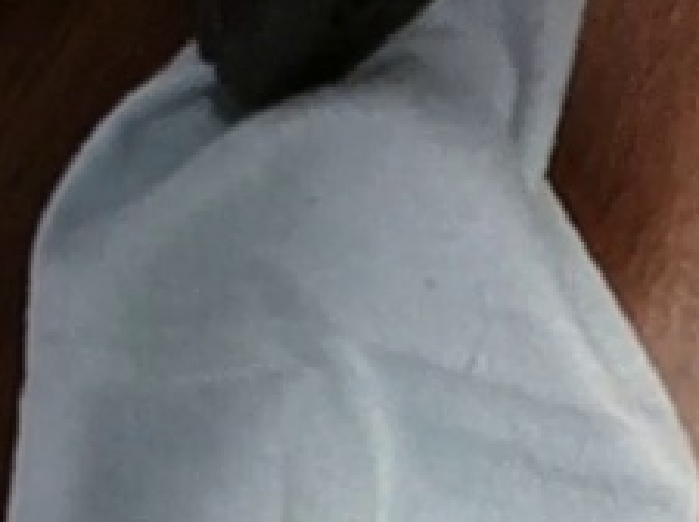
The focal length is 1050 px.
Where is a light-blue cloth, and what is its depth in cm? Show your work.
Position in the image: (355, 511)
Edges: (19, 426), (697, 492)
Size in pixels = sqrt((697 - 19)^2 + (492 - 426)^2) = 681 px
Physical size: about 7.4 cm
Distance = focal length * physical size / size in pixels = 1050 * 7.4 / 681 = 11.4 cm
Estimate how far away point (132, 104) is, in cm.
11.8
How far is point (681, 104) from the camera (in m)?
0.124
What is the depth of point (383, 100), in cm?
11.1
